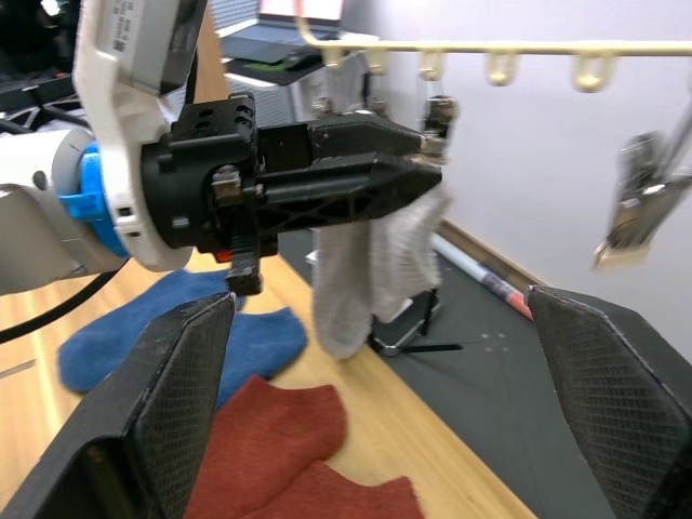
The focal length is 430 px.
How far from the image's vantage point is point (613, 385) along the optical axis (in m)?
0.071

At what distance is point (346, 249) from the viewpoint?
0.281 metres

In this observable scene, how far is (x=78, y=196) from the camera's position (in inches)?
6.12

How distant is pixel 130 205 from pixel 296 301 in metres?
0.295

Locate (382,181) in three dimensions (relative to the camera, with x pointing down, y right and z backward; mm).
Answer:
(-27, 12, -153)

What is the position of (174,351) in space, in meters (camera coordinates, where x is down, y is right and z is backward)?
(0.016, -0.029, -0.070)

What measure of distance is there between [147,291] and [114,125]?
1.126 ft

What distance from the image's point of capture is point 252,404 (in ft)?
1.110

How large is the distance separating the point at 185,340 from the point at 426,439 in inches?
11.73

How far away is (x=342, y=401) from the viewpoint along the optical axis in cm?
34.3

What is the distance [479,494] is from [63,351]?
36.2 centimetres

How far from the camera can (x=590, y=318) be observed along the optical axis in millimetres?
78

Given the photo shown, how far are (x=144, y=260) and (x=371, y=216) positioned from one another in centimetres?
8.8

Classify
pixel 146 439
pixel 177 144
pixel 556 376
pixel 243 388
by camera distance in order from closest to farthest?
pixel 146 439 → pixel 556 376 → pixel 177 144 → pixel 243 388

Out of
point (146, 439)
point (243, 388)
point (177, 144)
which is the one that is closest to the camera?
point (146, 439)

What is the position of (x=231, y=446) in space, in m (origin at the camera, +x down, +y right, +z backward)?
(0.139, -0.085, -0.313)

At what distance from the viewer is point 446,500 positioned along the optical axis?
29.5 cm

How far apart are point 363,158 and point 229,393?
25.7cm

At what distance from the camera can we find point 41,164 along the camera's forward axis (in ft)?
0.496

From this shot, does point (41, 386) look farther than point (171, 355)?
Yes

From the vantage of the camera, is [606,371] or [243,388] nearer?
[606,371]

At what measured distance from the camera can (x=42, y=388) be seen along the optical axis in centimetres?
38.0
